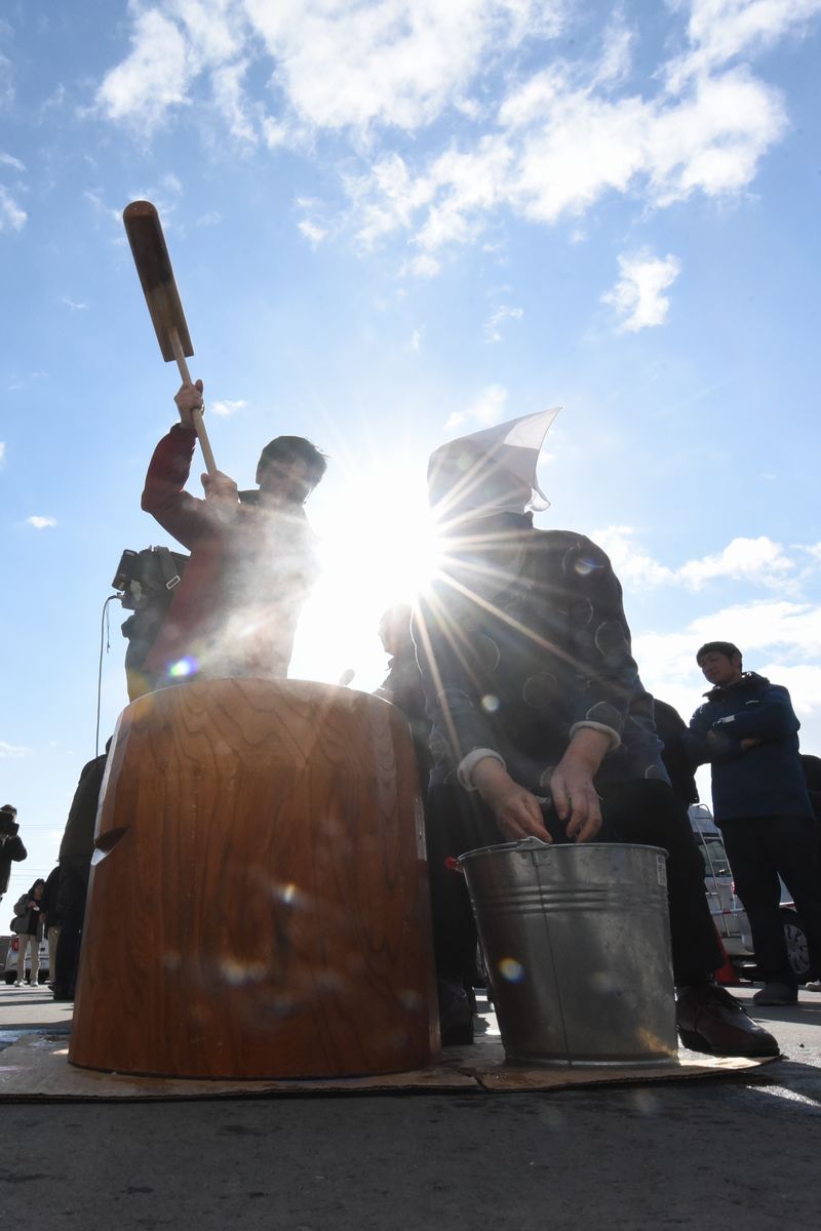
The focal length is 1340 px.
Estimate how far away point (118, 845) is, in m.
2.141
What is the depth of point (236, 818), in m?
2.073
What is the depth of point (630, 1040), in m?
2.078
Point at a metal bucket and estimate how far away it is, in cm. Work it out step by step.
Position in the image: (578, 949)
Opposite edges: (525, 838), (627, 1063)
Span in pixels = √((627 - 525)² + (1063 - 838)²) = 247 px
Real span ≈ 38.5 cm
Depth = focal length × real span / span in pixels = 1340 × 38.5 / 247 = 208.9 cm
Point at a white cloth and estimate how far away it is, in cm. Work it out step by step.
Position in the image: (492, 468)
Opposite edges: (431, 501), (560, 408)
Span in pixels = √((560 - 431)² + (501 - 408)²) = 159 px
Real span ≈ 32.5 cm
Depth = focal length × real span / span in pixels = 1340 × 32.5 / 159 = 273.9 cm
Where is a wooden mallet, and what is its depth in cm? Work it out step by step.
Position in the image: (162, 300)
Opposite edges: (135, 201), (211, 472)
Span in pixels = √((211 - 135)² + (472 - 201)²) = 281 px
Real span ≈ 67.5 cm
Depth = focal length × real span / span in pixels = 1340 × 67.5 / 281 = 321.9 cm
